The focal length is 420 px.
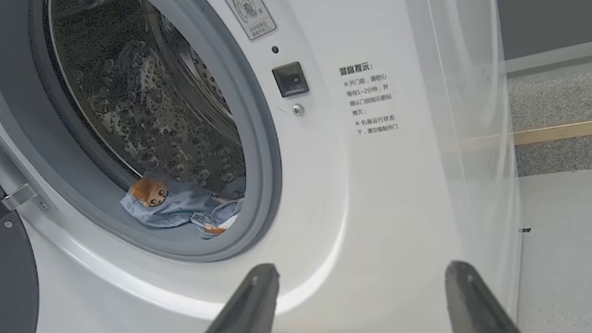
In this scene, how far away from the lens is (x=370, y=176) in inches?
11.88

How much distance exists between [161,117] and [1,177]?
266 mm

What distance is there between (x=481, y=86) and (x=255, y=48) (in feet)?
0.763

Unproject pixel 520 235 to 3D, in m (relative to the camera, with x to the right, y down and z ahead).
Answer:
(0.388, 0.118, 0.677)

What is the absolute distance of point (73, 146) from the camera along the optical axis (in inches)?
21.24

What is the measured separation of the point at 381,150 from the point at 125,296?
1.451ft

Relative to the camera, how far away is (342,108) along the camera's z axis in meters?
0.282

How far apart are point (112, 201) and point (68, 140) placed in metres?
0.084

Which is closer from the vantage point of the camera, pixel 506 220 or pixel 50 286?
pixel 506 220

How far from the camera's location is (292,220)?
1.285 feet

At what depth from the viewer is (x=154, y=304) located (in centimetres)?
55.2

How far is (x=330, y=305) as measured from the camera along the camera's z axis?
402 mm

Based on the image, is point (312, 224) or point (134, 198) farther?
point (134, 198)

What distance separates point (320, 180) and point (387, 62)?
0.408ft

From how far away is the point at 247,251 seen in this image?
45.3cm

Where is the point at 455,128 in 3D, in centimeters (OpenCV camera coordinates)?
(11.9, -2.9, 30.8)

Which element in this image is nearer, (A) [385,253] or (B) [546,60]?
(A) [385,253]

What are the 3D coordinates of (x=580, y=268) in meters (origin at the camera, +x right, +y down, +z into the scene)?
(0.464, 0.165, 0.615)

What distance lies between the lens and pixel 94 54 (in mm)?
631

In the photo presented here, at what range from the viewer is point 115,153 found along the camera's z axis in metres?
0.579

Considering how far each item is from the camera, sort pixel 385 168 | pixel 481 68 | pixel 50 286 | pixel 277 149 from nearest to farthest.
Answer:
pixel 385 168 < pixel 277 149 < pixel 481 68 < pixel 50 286

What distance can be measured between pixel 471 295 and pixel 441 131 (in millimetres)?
210

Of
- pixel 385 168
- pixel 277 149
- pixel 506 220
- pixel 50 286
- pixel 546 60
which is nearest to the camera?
pixel 385 168
